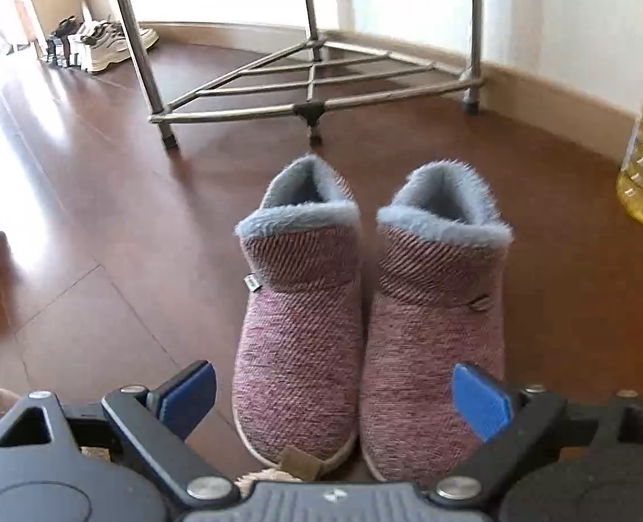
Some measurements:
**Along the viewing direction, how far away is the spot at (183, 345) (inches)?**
The depth is 13.5 inches.

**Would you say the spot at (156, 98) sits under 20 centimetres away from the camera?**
no

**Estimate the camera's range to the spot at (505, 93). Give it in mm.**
Looks like 523 millimetres.

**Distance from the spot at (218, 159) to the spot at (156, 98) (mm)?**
It's about 143 millimetres.

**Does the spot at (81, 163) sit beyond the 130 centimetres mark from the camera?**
no

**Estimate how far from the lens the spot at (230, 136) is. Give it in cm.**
I'd estimate 58.8 centimetres.

